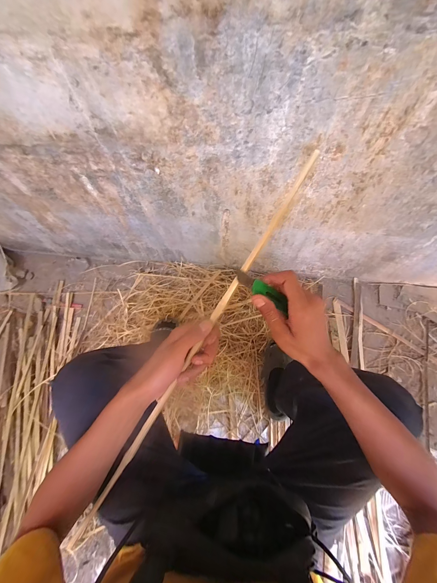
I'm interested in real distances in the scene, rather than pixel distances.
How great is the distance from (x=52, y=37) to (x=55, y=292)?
92.7cm

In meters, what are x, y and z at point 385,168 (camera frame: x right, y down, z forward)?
(0.392, -0.288, 0.540)

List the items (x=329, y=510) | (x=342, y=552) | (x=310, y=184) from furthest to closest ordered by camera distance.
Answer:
1. (x=342, y=552)
2. (x=310, y=184)
3. (x=329, y=510)

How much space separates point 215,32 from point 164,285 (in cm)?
78.8

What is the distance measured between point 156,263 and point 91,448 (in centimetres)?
85.0

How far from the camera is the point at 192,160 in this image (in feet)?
1.917

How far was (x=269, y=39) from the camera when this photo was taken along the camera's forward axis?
0.369 meters

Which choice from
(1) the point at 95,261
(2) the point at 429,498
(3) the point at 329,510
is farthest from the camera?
(1) the point at 95,261

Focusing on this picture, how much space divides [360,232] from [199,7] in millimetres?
674

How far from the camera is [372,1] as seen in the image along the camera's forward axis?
1.052ft

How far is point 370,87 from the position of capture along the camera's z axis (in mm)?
408

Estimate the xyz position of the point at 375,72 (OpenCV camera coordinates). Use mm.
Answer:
(265, -369, 389)

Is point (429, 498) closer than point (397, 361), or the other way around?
point (429, 498)

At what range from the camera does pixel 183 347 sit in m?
0.305

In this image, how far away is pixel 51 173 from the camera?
68.2cm

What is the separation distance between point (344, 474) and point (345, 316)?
0.681 metres

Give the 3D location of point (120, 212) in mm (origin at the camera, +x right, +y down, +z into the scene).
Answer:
(-345, -276, 809)

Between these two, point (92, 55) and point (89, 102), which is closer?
point (92, 55)

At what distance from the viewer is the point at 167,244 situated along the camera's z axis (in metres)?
0.955

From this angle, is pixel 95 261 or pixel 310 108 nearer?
pixel 310 108

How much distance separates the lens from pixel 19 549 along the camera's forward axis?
283 millimetres

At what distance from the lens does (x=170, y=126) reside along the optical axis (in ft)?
1.685

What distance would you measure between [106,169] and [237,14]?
1.479 ft
